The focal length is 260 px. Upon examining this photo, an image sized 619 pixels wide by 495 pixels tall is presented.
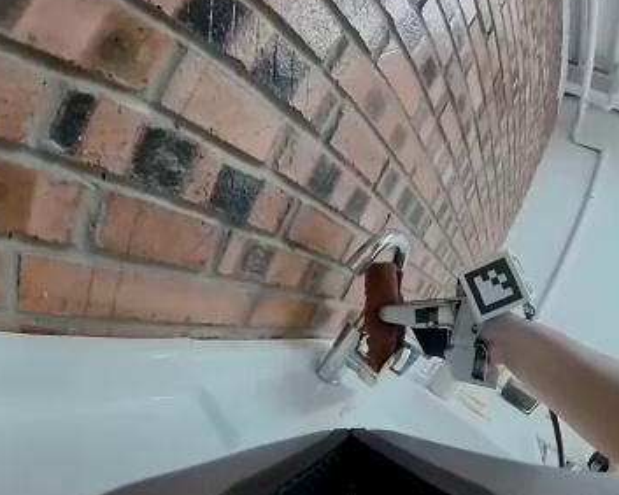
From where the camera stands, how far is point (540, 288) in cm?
113.9

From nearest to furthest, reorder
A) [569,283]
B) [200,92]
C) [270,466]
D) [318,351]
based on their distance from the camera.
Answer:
[270,466] < [200,92] < [318,351] < [569,283]

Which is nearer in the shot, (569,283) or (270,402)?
(270,402)

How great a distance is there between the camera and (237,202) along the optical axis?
270mm

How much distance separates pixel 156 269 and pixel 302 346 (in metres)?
0.267

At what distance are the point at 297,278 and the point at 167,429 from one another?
24.0cm

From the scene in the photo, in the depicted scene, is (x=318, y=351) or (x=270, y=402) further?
(x=318, y=351)

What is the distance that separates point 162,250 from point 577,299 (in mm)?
1817

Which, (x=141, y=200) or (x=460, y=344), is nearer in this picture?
(x=141, y=200)

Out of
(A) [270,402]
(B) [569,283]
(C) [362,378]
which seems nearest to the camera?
(A) [270,402]

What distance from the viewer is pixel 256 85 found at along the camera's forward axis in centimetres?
23.5

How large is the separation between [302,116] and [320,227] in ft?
0.456

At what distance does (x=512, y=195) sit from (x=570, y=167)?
0.691m

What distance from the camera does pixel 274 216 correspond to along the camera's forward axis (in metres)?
0.306

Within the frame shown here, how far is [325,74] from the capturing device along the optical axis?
0.272 m

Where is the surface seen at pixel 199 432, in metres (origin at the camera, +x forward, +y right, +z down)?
(0.211, -0.114, 0.173)

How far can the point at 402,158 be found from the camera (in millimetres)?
416

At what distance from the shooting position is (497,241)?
1.197 m

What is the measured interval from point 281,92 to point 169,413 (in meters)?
0.325

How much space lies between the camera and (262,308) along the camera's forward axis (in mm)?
344

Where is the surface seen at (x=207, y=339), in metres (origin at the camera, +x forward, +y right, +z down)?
(0.301, -0.126, 0.107)

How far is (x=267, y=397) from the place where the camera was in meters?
0.300

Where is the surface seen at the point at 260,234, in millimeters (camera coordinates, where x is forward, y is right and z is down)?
(302, -55, -15)
